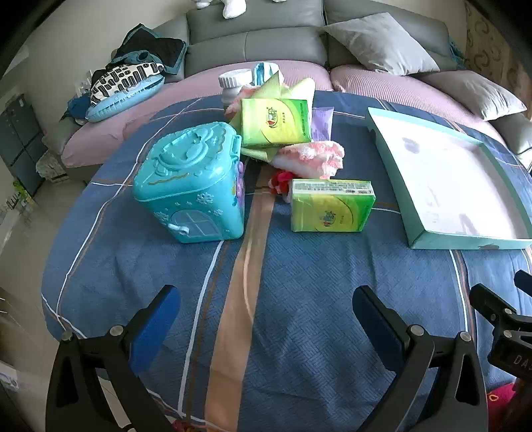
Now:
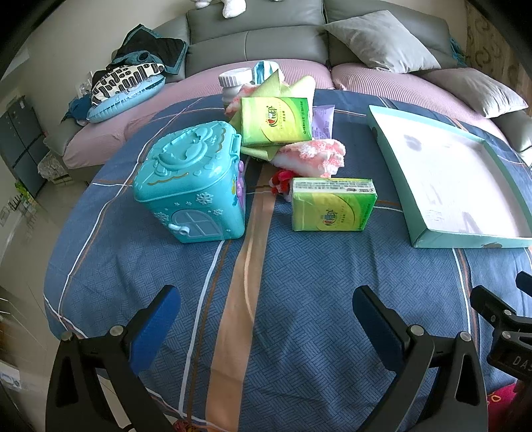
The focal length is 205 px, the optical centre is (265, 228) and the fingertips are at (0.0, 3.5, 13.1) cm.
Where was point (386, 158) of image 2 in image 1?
[384, 160]
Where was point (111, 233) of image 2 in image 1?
[110, 233]
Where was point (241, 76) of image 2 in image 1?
[241, 77]
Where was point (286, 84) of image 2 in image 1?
[286, 86]
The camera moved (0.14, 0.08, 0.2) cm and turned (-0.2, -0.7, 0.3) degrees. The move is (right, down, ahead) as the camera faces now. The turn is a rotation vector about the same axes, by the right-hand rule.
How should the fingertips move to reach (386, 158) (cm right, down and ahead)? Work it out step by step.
In image 1: (384, 160)
Lens distortion: too large to triangulate
Estimated depth ≈ 20.5 cm
Right of the camera ≈ 14.6 cm
Down from the camera ≈ -8.6 cm
Offset = (right, down, depth) − fingertips = (14.6, -8.6, 20.5) − (0.0, 3.5, 13.1) = (14.6, -12.1, 7.4) cm
Between the fingers? no
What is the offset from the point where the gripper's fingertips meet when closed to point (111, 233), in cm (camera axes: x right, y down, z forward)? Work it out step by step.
In image 1: (110, 233)
Lens distortion: too large to triangulate
Estimated depth ≈ 20.0 cm
Right of the camera ≈ -18.9 cm
Down from the camera ≈ 0.6 cm
Offset = (right, down, depth) − fingertips = (-18.9, 0.6, 20.0) − (0.0, 3.5, 13.1) = (-18.9, -2.9, 6.9) cm
Between the fingers? no
